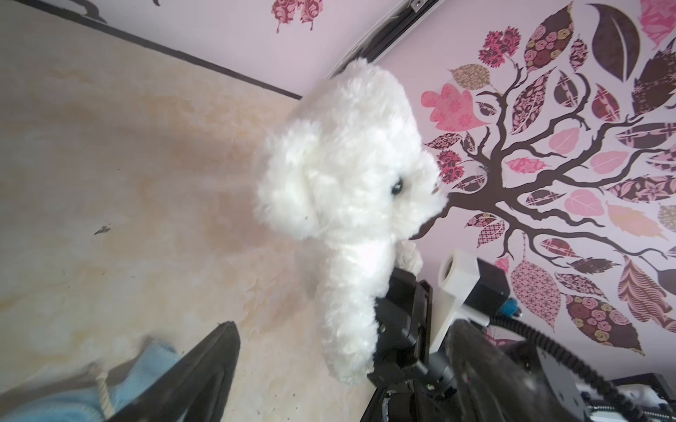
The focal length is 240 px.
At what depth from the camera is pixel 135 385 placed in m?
0.226

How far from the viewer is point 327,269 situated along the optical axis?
0.181 meters

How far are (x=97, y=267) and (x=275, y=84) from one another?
570 mm

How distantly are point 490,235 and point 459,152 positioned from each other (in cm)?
22.1

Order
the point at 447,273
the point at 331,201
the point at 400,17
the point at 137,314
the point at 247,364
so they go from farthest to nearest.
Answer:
the point at 400,17 > the point at 247,364 > the point at 137,314 > the point at 447,273 > the point at 331,201

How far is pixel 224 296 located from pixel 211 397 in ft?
0.953

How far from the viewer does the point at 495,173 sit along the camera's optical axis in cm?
60.6

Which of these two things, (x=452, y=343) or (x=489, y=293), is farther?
(x=489, y=293)

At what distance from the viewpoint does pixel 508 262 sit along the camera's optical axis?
0.613m

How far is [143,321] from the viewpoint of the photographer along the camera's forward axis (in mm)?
261

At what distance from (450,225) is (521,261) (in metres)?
0.183

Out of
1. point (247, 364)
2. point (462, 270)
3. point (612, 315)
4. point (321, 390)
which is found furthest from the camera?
point (612, 315)

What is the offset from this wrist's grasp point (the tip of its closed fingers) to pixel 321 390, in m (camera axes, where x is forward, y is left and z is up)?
(0.297, 0.033, -0.243)

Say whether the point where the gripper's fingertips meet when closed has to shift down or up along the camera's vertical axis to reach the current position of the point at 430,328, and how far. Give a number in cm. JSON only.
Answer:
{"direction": "down", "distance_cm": 6.5}

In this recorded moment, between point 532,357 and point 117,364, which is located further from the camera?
point 117,364

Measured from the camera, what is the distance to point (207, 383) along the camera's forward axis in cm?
7.8

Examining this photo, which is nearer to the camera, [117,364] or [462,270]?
[462,270]

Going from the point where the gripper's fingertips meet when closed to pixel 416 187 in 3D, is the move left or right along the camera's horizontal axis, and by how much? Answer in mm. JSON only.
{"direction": "right", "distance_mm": 54}

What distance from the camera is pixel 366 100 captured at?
15.6 centimetres

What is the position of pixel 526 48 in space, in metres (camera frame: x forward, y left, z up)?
(0.548, -0.431, 0.331)

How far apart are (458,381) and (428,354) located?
0.462 ft

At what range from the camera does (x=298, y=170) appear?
15.5 centimetres

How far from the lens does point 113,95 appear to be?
1.083ft

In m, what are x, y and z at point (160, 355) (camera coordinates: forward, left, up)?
(0.254, 0.196, -0.156)

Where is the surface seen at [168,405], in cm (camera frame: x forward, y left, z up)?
(6.0, 4.4, -4.9)

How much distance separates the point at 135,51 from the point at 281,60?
1.057 ft

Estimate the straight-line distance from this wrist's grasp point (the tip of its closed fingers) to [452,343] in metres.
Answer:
0.046
